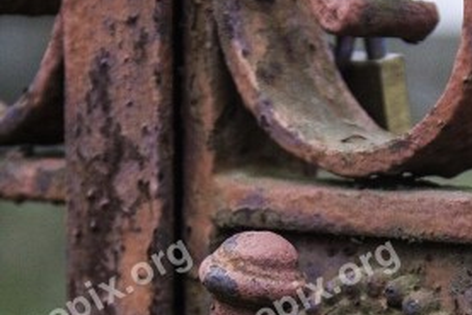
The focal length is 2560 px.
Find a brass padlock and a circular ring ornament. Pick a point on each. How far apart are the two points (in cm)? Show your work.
Brass padlock: pixel (377, 84), depth ~ 90.4 cm
Circular ring ornament: pixel (362, 5), depth ~ 77.3 cm
Gap across the image ~ 1.2 cm
Depth gap = 90.4 - 77.3 = 13.1 cm
Distance = sqrt(gap across the image**2 + depth gap**2) = sqrt(1.2**2 + 13.1**2) = 13.2 cm
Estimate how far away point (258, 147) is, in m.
0.839
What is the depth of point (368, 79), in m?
0.907
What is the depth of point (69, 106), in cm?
84.9
